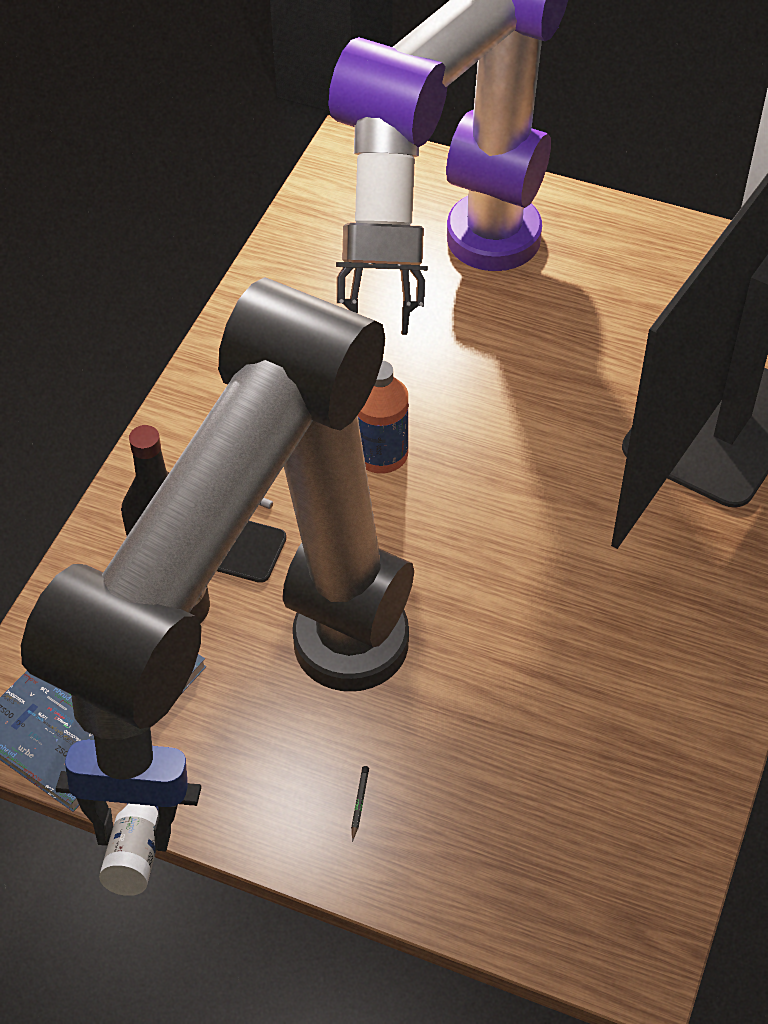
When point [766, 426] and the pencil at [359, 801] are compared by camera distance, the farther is point [766, 426].
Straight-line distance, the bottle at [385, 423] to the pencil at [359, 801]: forty-five centimetres.
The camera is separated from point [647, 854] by one hundred sixty-nine centimetres.
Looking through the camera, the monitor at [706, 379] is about one hundred eighty-four centimetres away.
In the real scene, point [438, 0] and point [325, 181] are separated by one hundred ninety-two centimetres, point to point.
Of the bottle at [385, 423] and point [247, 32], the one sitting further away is point [247, 32].
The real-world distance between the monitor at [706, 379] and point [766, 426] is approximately twenty-one centimetres.
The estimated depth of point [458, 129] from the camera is two hundred nine centimetres.
